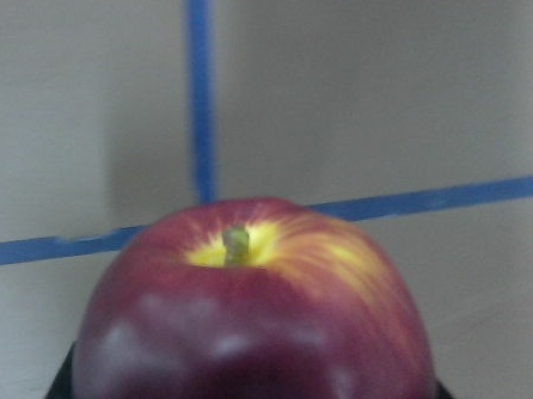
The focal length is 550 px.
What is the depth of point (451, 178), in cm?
27.2
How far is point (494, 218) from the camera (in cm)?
27.8
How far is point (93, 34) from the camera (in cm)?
24.1
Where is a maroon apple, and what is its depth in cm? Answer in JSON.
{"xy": [256, 321], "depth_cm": 13.8}
